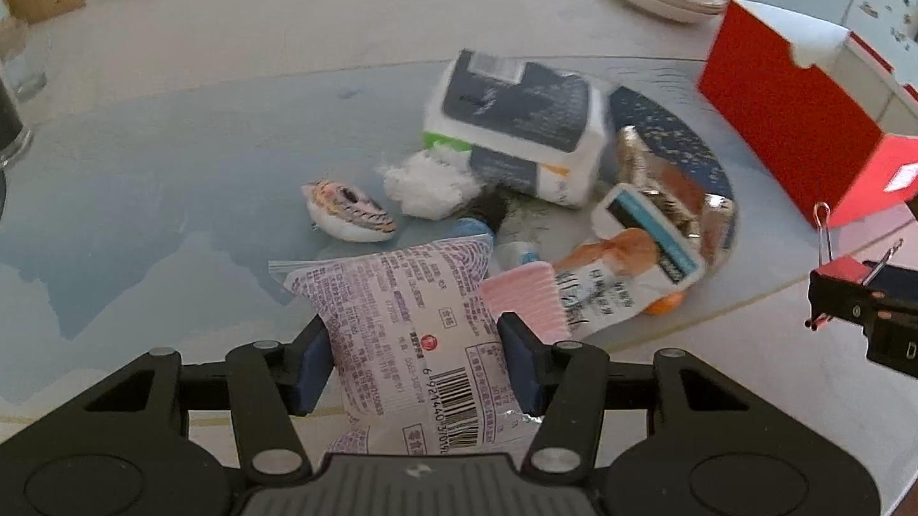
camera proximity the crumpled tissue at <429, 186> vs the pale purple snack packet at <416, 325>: The pale purple snack packet.
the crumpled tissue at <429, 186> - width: 4.6 cm.
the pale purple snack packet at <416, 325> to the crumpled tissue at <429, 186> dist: 15.3 cm.
